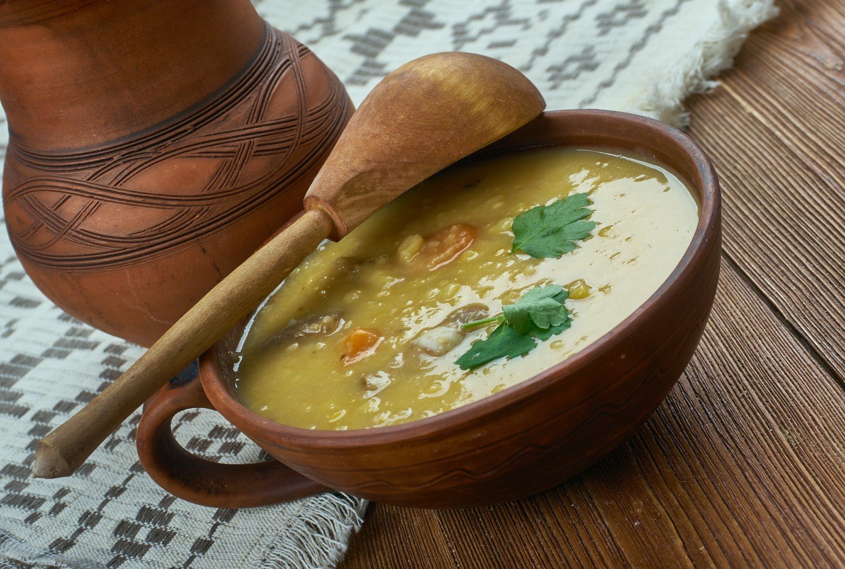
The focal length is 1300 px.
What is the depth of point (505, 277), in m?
0.382
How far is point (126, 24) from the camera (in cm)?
41.8
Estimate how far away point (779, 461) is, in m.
0.358
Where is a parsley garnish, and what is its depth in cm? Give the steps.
Pixel: (520, 327)
Edges: (458, 365), (567, 295)
Apparent size = √((567 − 458)² + (365 − 295)²) = 130 px
True size ≈ 3.5 cm
Depth = focal length × true size / apparent size = 1300 × 3.5 / 130 = 35.0 cm
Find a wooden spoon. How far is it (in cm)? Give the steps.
Pixel: (336, 204)
Edges: (32, 471), (497, 61)
Apparent size = √((497 − 32)² + (471 − 61)²) = 620 px
True size ≈ 19.8 cm
Depth = focal length × true size / apparent size = 1300 × 19.8 / 620 = 41.5 cm
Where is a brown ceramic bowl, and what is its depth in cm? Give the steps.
Pixel: (493, 423)
Edges: (180, 496), (716, 267)
Apparent size = √((716 − 180)² + (496 − 267)²) = 583 px
True size ≈ 15.2 cm
Depth = focal length × true size / apparent size = 1300 × 15.2 / 583 = 33.9 cm
